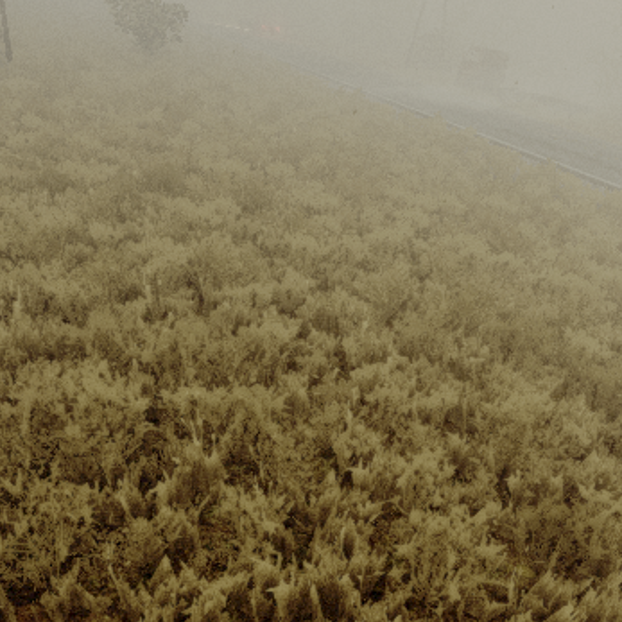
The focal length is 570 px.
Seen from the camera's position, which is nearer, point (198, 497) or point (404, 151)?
point (198, 497)

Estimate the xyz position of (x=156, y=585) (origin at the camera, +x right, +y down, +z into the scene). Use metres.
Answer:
(-0.90, 1.65, 3.51)

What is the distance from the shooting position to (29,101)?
1423 cm

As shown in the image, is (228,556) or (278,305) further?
(278,305)

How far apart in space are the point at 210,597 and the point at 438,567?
1.42m

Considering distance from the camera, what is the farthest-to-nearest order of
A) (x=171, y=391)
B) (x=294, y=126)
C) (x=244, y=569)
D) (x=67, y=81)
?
(x=67, y=81) > (x=294, y=126) > (x=171, y=391) > (x=244, y=569)

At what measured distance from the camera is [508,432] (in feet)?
15.8

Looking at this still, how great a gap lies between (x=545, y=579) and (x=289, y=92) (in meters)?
19.1

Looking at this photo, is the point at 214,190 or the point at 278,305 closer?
the point at 278,305

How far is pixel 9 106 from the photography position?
42.7 ft

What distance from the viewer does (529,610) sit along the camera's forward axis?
3.19 m

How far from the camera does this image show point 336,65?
34314 mm

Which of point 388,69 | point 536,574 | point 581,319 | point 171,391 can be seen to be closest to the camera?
point 536,574

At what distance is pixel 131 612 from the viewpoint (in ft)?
11.1

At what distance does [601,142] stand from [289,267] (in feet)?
64.6

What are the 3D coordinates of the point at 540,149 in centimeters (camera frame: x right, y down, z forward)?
(758, -527, 1821)

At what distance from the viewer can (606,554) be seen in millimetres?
3747

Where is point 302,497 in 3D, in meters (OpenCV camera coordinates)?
(-0.04, 1.32, 4.02)

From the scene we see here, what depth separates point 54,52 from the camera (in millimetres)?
21021

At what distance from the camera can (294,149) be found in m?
12.8
